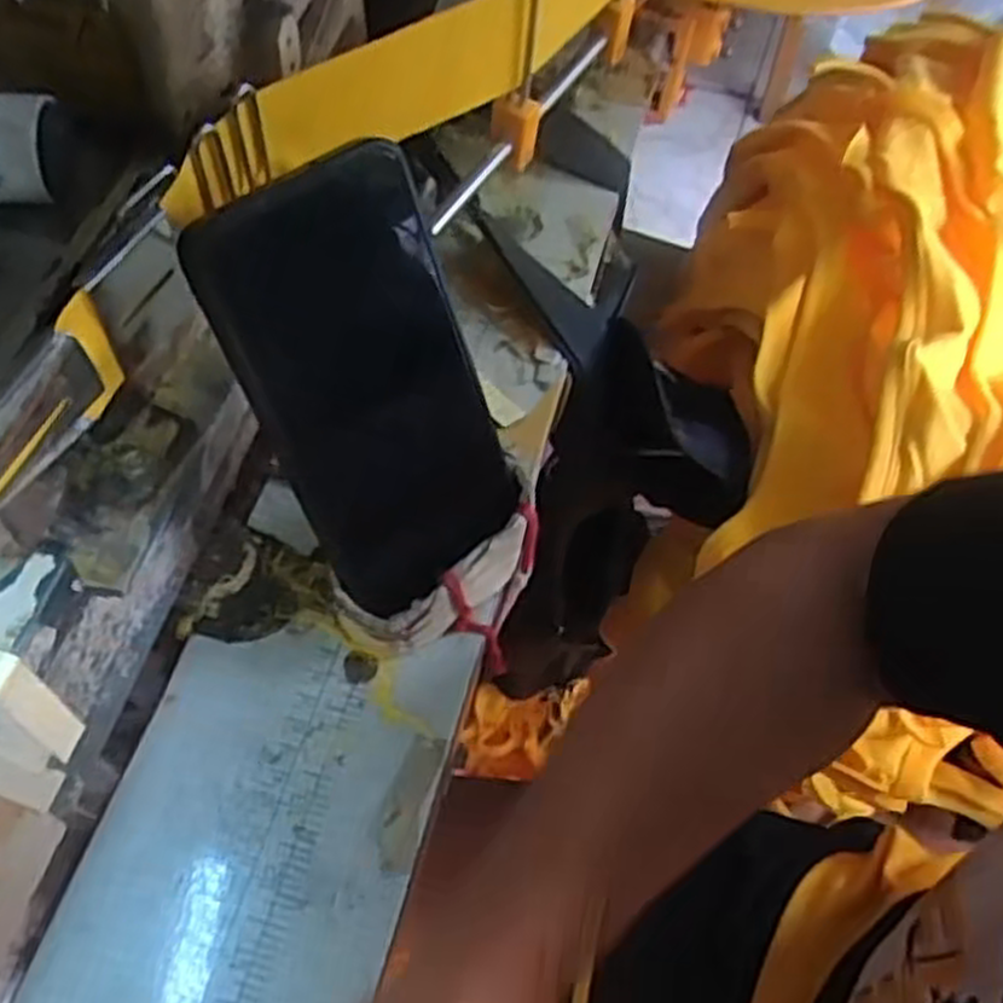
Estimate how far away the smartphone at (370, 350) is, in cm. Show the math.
Opposite edges: (276, 182), (466, 558)
Actual size parallel to the image plane: about 14.5 cm
Apparent size = sqrt((466 - 276)^2 + (558 - 182)^2) = 421 px
Focal length: about 960 px
Depth = focal length * actual size / apparent size = 960 * 14.5 / 421 = 33.1 cm
